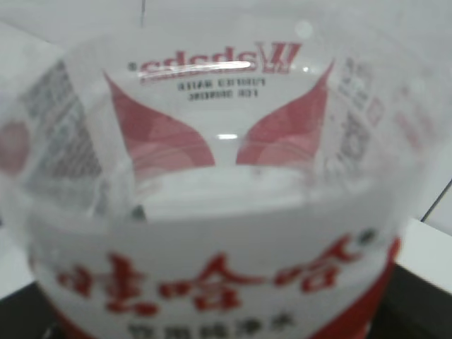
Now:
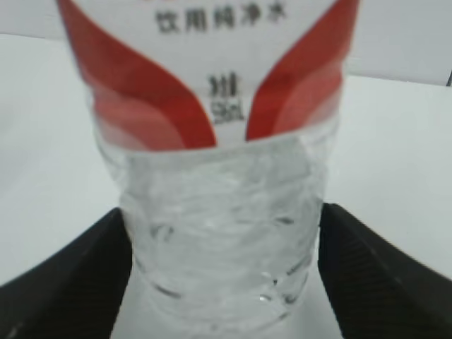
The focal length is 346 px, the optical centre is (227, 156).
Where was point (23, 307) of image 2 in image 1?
on the gripper
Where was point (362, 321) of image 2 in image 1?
on the gripper
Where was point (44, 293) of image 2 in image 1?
on the gripper
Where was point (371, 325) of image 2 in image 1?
on the gripper
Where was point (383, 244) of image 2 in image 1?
on the gripper
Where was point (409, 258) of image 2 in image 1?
on the gripper
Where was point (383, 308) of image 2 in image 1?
on the gripper
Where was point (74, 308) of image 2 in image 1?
on the gripper
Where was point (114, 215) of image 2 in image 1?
on the gripper
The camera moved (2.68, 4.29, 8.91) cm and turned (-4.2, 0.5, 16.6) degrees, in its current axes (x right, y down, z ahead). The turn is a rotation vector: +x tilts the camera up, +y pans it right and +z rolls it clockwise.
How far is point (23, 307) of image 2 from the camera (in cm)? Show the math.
In image 1: it moves with the camera, so can't triangulate
Depth by eye ≈ 6.6 cm
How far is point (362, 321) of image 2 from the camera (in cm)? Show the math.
In image 1: it moves with the camera, so can't triangulate
Depth by eye ≈ 8.6 cm
